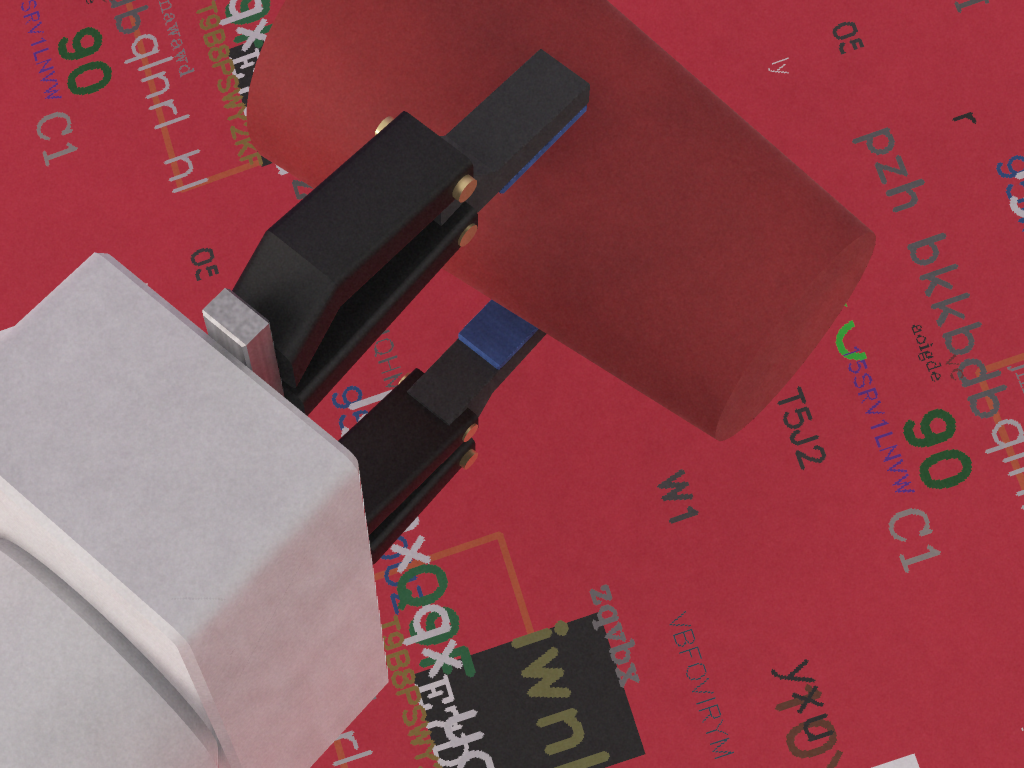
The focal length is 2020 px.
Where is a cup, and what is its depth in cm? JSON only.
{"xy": [609, 210], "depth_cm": 36.7}
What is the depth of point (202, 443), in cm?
30.9
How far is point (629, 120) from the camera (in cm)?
37.0
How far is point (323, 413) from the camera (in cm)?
51.4
